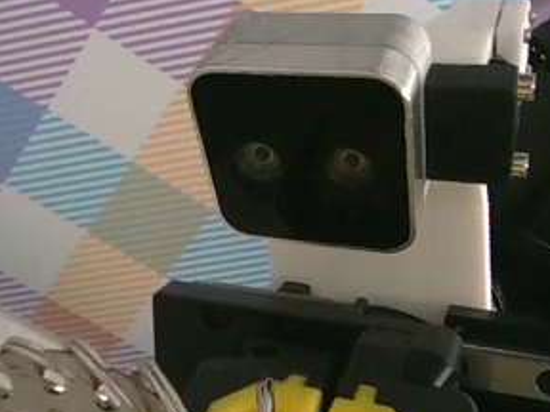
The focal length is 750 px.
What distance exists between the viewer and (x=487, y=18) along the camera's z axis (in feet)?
0.487

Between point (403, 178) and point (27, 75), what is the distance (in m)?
0.575

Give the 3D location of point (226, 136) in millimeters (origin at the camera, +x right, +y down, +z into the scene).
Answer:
(-9, -13, 141)

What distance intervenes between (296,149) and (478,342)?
0.201ft

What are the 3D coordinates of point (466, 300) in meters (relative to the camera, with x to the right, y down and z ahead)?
(0.043, 0.021, 0.170)

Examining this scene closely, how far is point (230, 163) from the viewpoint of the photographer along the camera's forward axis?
5.73 inches

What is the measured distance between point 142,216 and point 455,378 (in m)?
0.584

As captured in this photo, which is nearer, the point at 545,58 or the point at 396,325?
the point at 396,325

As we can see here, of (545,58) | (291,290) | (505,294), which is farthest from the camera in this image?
(505,294)

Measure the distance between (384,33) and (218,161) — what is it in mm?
40

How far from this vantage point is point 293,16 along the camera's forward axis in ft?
0.469

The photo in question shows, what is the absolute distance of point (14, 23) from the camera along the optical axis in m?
0.628

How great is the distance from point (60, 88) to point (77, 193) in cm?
10.1

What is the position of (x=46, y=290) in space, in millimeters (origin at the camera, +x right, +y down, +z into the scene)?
(-227, 84, 743)

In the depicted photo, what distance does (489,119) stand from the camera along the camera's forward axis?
13.4cm

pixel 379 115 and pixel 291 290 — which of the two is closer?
pixel 379 115

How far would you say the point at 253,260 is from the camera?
0.725 metres

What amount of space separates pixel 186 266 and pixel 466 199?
588mm

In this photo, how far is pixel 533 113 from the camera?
0.697ft

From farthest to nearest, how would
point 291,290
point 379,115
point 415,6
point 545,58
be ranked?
point 415,6 → point 545,58 → point 291,290 → point 379,115

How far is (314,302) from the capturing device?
168mm

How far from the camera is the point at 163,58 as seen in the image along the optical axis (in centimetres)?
64.1

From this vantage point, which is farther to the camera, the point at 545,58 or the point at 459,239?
the point at 545,58
